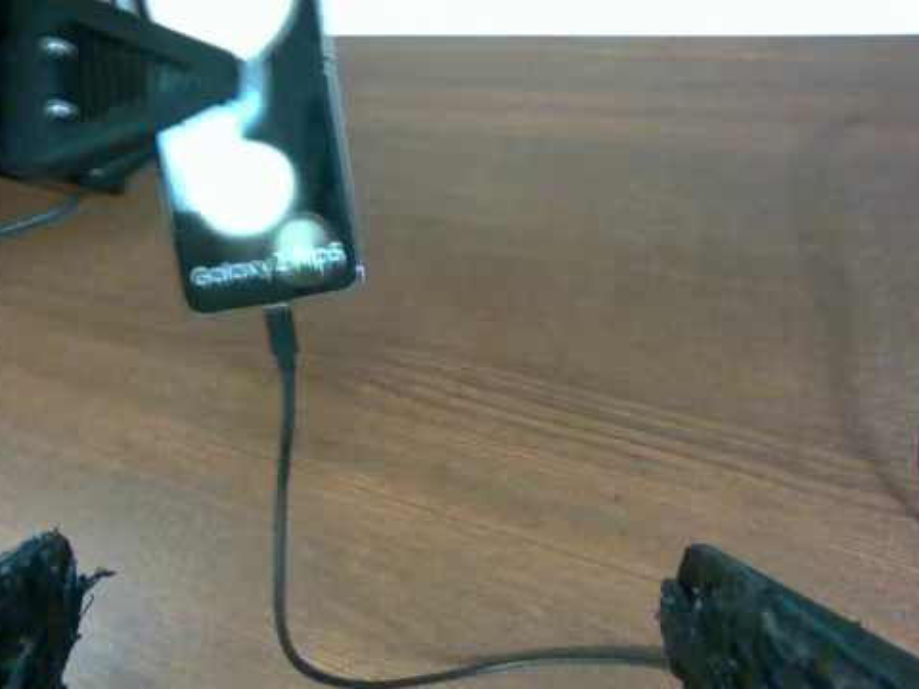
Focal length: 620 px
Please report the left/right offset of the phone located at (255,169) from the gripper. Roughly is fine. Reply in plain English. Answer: Looks like 5 centimeters to the left.
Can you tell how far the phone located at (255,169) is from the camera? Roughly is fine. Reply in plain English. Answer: Its depth is about 22 centimeters.
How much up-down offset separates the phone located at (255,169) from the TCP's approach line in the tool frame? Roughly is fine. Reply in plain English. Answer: Looks like 4 centimeters up.
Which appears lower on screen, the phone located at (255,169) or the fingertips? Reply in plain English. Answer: In the photo, the fingertips appear lower than the phone located at (255,169).
